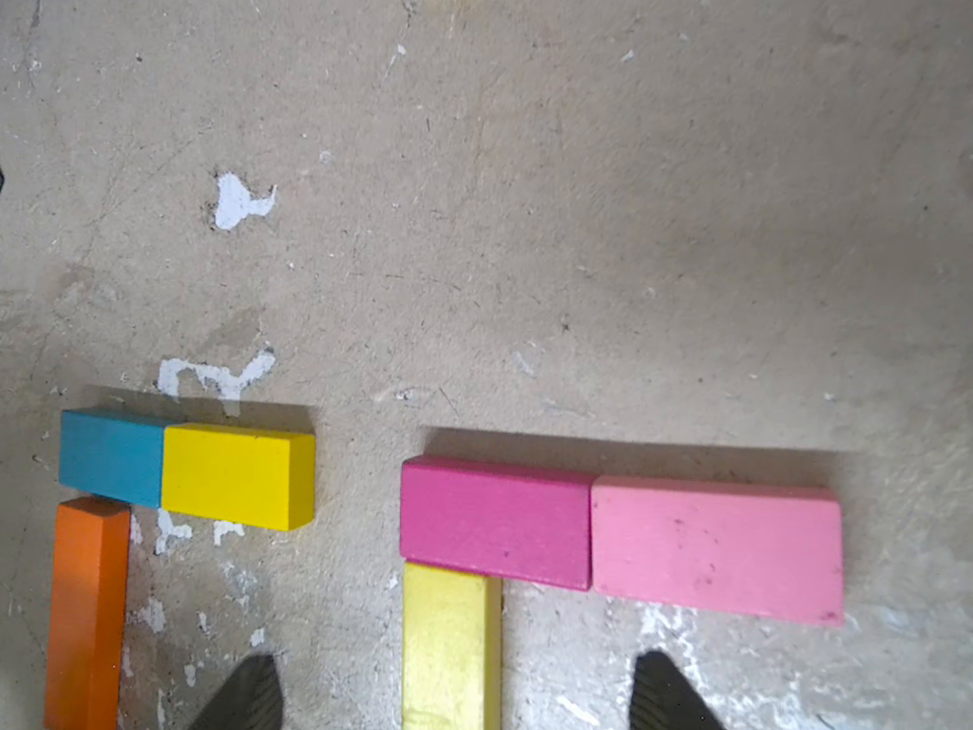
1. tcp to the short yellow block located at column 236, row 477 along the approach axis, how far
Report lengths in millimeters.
The short yellow block located at column 236, row 477 is 120 mm ahead.
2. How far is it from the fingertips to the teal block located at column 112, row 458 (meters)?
Something like 0.21 m.
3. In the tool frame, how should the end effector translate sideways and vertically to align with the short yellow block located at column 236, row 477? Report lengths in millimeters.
The alignment correction needed for the short yellow block located at column 236, row 477 in the gripper frame is 77 mm left and 61 mm down.
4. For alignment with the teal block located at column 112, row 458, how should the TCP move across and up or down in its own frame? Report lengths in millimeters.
To line the gripper up with the teal block located at column 112, row 458 in its own frame, it should move 136 mm left and 72 mm down.
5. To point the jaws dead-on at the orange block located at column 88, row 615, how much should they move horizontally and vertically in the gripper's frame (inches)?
To line the gripper up with the orange block located at column 88, row 615 in its own frame, it should move 6 in left and 5 in down.
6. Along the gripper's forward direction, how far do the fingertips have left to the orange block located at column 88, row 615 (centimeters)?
Approx. 12 cm.
